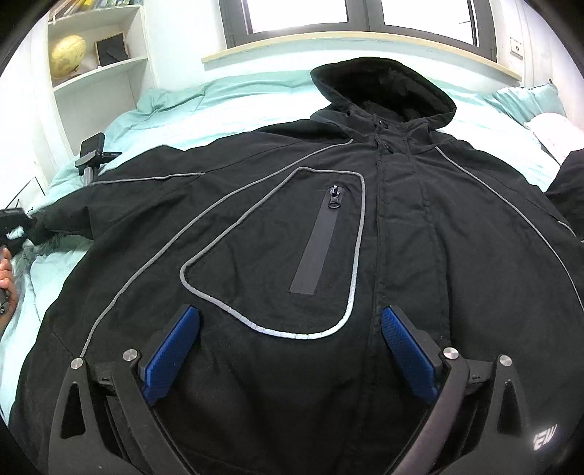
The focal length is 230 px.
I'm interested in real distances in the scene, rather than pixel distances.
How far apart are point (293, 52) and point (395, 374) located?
92.9cm

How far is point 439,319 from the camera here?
107 mm

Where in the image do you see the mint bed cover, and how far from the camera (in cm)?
[226,106], 54.5 cm

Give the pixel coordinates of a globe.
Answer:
(67, 54)

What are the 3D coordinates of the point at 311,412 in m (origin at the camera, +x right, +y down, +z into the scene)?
(0.009, 0.080, 0.084)

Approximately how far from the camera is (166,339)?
81mm

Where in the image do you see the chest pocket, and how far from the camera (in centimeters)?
[317, 244], 15.8 centimeters

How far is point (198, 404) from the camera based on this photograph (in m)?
0.082

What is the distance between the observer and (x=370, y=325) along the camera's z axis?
0.372 feet

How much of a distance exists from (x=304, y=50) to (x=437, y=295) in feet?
2.887

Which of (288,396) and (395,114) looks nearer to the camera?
(288,396)

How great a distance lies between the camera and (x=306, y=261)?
14.9 centimetres

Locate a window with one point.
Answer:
(299, 14)

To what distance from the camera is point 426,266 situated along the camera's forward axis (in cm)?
13.4

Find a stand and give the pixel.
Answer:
(91, 154)

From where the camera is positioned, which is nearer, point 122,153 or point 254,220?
point 254,220

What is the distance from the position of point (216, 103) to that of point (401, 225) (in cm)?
77.9

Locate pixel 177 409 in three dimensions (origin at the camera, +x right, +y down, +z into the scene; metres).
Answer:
(-0.056, 0.081, 0.077)

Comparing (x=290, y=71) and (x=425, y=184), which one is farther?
(x=290, y=71)

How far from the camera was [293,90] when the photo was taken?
2.000ft

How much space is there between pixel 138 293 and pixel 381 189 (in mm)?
219

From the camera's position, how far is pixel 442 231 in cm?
15.2

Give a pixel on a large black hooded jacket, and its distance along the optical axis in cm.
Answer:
(401, 227), 16.1 cm
